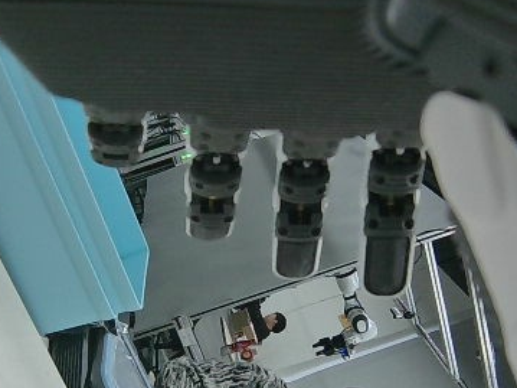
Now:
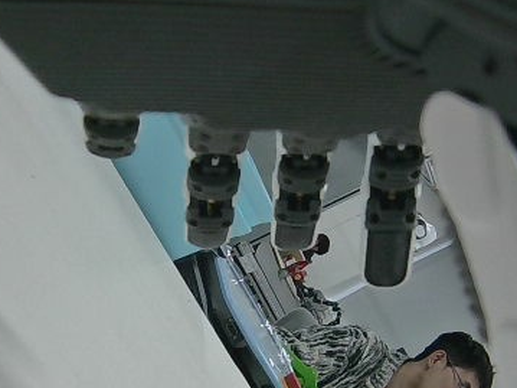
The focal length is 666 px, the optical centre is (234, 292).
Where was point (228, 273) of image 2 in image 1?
[118, 350]
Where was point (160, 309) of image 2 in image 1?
[1, 380]
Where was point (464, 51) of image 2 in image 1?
on the gripper
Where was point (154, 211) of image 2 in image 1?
[29, 289]
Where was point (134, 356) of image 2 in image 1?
out of view
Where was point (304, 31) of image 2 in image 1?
on the gripper
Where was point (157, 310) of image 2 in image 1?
out of view
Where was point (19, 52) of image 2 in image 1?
on the gripper
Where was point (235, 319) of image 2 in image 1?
out of view
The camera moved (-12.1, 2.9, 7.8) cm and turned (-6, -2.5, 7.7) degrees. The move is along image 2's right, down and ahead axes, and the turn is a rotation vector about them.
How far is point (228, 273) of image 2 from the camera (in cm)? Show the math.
In image 1: (118, 350)
Lens distortion: small
Without the rotation = (118, 350) rotated by (6, 2.5, -7.7) degrees = (152, 293)
Shift in x = 152 − 228 = -76 px
Pixels from centre = 152 − 234 = -82 px
Depth = (focal length × move right − pixels from centre × move ahead) / shift = (666 × (-12.1) − (-82) × 7.8) / (-76) = (-8058.6 − (-639.6)) / (-76) = -7419 / (-76) = 97.6 cm
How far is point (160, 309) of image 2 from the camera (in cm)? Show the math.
In image 1: (1, 380)
Lens distortion: small
Without the rotation = (1, 380) rotated by (6, 2.5, -7.7) degrees = (44, 337)
Shift in x = 44 − 160 = -116 px
Pixels from centre = 44 − 234 = -190 px
Depth = (focal length × move right − pixels from centre × move ahead) / shift = (666 × (-12.1) − (-190) × 7.8) / (-116) = (-8058.6 − (-1482)) / (-116) = -6576.6 / (-116) = 56.7 cm
